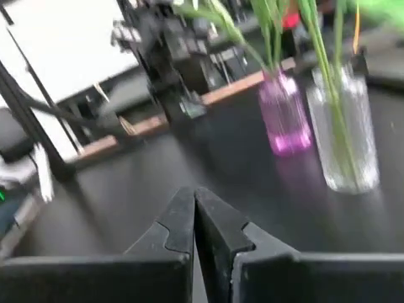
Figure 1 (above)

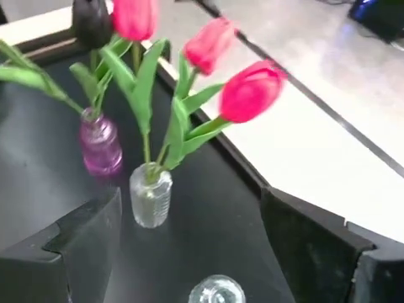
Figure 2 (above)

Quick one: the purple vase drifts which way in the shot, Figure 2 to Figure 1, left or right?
Right.
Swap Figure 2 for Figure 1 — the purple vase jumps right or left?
Right.
